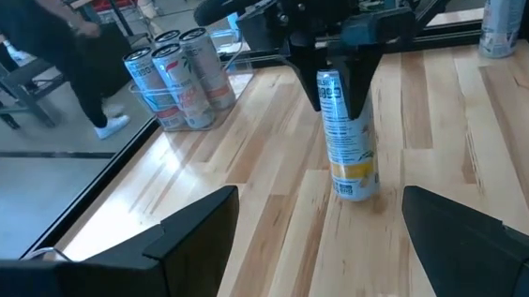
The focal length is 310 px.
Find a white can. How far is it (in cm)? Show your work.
Location: (506, 1)
Opposite edges: (484, 13), (521, 18)
Size in the image = √((521 - 484)² + (18 - 13)²) = 37 px
True size ≈ 6.1 cm
Distance from the camera = focal length × true size / size in the image = 310 × 6.1 / 37 = 51.1 cm
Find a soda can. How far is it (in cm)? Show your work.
Location: (171, 62)
Opposite edges: (163, 47), (207, 126)
Size in the image = √((207 - 163)² + (126 - 47)²) = 90 px
True size ≈ 16.3 cm
Distance from the camera = focal length × true size / size in the image = 310 × 16.3 / 90 = 56.1 cm
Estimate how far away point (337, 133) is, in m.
0.325
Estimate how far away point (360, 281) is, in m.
0.312
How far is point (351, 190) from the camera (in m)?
0.356
